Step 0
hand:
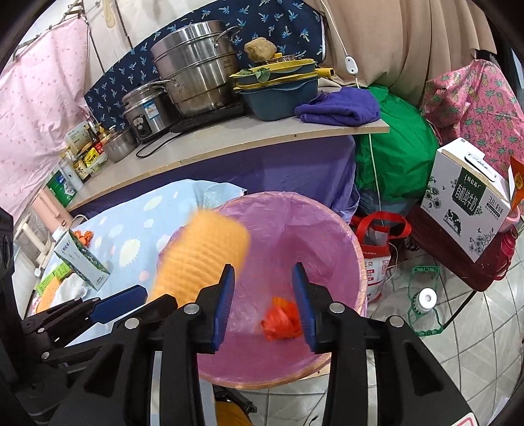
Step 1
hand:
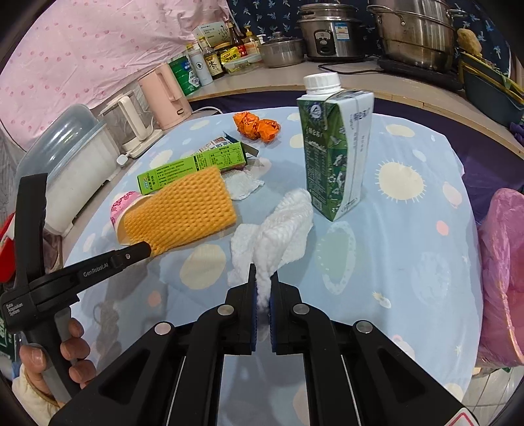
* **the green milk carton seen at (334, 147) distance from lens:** 134mm
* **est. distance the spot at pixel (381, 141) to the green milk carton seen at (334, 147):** 182mm
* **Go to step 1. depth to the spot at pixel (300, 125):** 318mm
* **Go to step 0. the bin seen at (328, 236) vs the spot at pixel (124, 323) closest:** The spot at pixel (124, 323)
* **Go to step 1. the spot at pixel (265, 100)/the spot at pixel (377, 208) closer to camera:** The spot at pixel (377, 208)
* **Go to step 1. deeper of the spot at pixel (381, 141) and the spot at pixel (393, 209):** The spot at pixel (381, 141)
